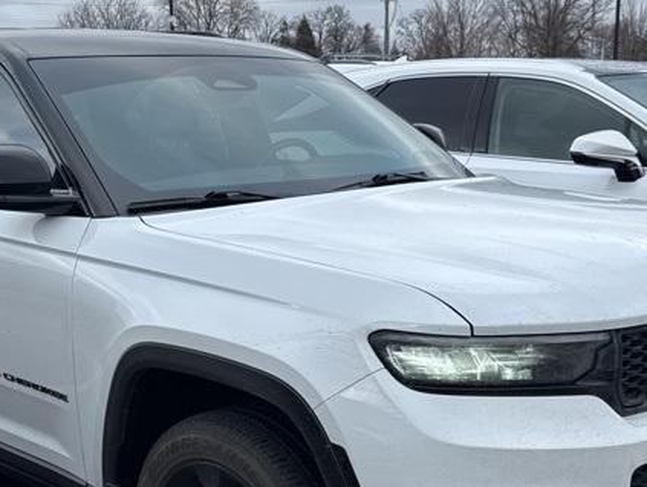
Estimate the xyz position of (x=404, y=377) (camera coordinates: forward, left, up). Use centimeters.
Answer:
(249, -18, -30)

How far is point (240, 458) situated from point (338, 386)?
397mm

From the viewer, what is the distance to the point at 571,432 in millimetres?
2496

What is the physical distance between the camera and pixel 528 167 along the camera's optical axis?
20.4ft

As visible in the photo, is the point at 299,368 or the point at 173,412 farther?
the point at 173,412

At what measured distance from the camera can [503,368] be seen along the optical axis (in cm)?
251

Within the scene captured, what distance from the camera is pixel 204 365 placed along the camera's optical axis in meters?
2.85

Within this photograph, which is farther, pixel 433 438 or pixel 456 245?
pixel 456 245

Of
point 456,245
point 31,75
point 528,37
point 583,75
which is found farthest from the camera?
point 528,37

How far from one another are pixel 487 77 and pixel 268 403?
4202 mm

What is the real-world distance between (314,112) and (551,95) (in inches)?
99.0

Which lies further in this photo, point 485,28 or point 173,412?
point 485,28

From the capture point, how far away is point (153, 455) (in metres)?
3.05

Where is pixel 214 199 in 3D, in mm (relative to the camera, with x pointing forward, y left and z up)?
(3388, 328, 129)

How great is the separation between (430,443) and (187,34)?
2527 mm

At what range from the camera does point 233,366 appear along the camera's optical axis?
2.77m

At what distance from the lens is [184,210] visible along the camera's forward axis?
330 centimetres

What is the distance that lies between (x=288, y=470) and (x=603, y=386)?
779 mm

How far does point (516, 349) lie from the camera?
2510 mm

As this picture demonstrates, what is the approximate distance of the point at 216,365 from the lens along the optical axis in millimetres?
2814

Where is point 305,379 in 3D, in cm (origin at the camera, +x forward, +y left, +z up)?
(260, 4, -32)

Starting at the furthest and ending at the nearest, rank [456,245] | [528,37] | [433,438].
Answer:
[528,37]
[456,245]
[433,438]

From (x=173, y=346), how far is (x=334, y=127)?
1.43 meters
